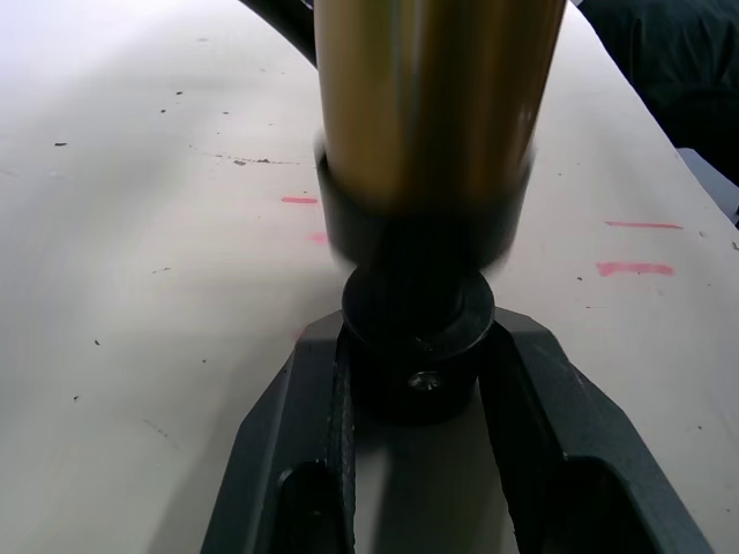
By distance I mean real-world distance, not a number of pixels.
From point (440, 376) to point (452, 332) it is 0.8 cm.
Point (405, 466) has a depth from the camera of 8.6 cm.
From the viewpoint of this photo, point (440, 376) is 7.7 cm away.
Between point (717, 264) and point (543, 331), the object deeper in the scene is point (717, 264).
From the viewpoint of this photo, point (442, 525) is 7.9 cm away.
The camera is separated from point (516, 169) by 6.0 cm.
distance from point (405, 466) to point (442, 525) is roughly 1.2 cm
